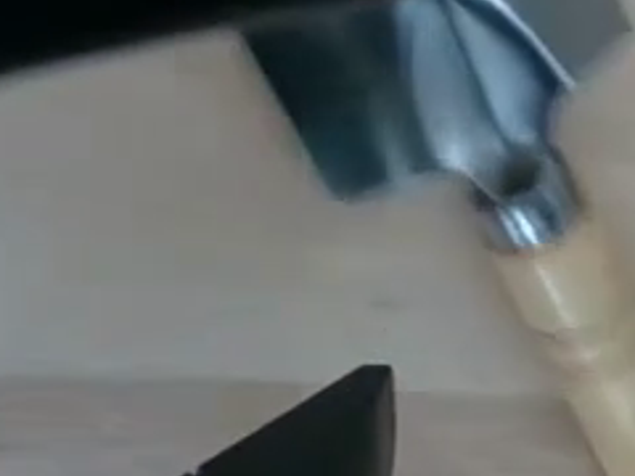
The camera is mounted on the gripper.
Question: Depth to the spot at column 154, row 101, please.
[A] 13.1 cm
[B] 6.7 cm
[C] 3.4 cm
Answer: A

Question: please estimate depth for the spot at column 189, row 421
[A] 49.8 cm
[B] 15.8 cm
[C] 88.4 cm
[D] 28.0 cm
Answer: B

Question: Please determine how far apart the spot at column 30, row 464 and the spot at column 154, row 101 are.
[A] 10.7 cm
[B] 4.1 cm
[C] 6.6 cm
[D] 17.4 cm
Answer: C

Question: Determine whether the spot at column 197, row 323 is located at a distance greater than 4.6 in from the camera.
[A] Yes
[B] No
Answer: A

